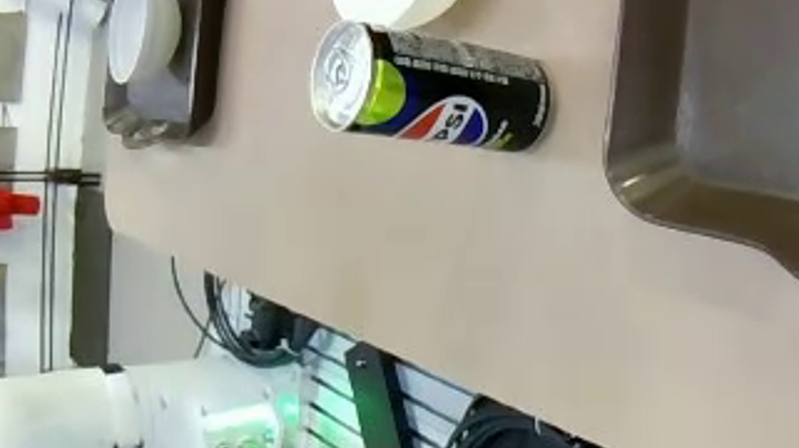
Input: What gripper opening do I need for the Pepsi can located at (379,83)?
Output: approx. 4.9 cm
